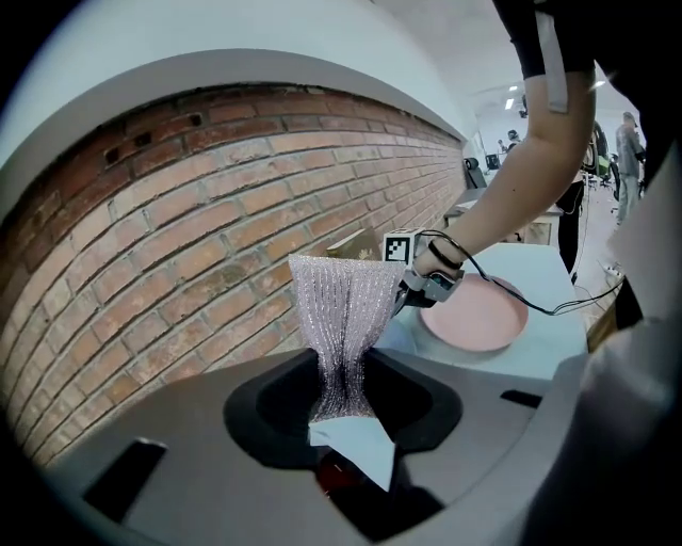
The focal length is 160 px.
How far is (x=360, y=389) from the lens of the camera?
9.2 cm

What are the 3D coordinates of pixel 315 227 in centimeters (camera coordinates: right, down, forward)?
(-6.4, -11.1, 40.8)

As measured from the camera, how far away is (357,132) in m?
0.48

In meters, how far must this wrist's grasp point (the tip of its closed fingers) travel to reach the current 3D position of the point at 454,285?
0.24

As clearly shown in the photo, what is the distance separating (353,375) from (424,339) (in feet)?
0.98

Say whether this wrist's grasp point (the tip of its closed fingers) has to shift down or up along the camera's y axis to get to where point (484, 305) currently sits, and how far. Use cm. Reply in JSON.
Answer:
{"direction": "down", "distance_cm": 3.5}

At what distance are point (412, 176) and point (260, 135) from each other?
743 mm

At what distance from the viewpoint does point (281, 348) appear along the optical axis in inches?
14.59

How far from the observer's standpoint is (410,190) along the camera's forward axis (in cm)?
71.8

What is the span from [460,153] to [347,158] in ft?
8.77

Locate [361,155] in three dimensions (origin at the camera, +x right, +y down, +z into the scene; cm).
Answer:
(7.5, -40.6, 49.5)

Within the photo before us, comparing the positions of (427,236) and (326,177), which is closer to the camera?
(427,236)

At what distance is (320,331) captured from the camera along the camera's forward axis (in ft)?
0.32

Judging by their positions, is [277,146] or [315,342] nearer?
[315,342]

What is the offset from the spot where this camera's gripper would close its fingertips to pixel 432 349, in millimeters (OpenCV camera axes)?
(184, 113, 182)

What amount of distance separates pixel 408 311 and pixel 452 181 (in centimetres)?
159.4

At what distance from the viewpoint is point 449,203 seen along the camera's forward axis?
117.0cm

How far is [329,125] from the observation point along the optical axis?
40.2cm

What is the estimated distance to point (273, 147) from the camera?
0.31 m

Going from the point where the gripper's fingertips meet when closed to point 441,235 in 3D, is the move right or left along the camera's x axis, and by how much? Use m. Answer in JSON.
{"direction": "right", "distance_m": 0.170}

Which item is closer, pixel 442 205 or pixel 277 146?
pixel 277 146

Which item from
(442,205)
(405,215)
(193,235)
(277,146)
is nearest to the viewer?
(193,235)

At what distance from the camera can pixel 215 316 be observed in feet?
0.90

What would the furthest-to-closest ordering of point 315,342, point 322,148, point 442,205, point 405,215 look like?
1. point 442,205
2. point 405,215
3. point 322,148
4. point 315,342

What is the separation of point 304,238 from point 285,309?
181 millimetres

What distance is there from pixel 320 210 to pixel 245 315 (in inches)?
12.35

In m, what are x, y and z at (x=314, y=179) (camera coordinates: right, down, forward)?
(-0.068, -0.241, 0.393)
